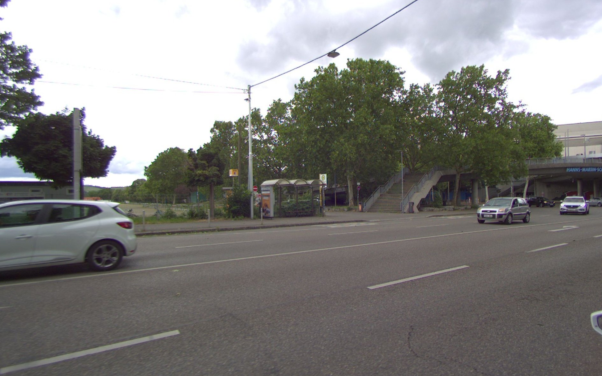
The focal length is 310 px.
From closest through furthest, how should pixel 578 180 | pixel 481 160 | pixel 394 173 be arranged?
pixel 481 160 < pixel 394 173 < pixel 578 180

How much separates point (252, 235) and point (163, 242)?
15.4 feet

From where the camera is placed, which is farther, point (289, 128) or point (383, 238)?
point (289, 128)

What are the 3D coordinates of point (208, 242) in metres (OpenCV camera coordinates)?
(-2.88, 1.64, 9.74)

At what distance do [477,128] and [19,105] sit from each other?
40.4 meters

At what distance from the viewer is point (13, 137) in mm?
14253

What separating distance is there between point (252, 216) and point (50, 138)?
455 inches

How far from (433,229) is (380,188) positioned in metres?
24.4

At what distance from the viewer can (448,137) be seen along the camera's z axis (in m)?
36.0

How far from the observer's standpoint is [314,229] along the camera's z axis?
13.8 meters

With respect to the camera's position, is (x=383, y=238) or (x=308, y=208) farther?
(x=308, y=208)

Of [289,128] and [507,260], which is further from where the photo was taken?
[289,128]

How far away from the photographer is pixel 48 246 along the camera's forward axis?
19.4 feet

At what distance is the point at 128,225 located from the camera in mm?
6639

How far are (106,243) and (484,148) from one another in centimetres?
3832

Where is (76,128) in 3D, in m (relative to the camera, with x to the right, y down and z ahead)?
(-9.33, -2.36, 13.08)

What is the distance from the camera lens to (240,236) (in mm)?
11304

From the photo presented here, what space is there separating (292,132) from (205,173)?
1786cm

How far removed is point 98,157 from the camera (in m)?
16.8

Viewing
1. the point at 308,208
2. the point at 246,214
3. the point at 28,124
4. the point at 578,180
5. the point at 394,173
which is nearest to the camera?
the point at 28,124

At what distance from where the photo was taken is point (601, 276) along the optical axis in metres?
5.77

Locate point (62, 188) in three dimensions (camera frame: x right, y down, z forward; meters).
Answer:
(-14.12, 0.05, 18.59)

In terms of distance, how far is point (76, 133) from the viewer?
1350cm
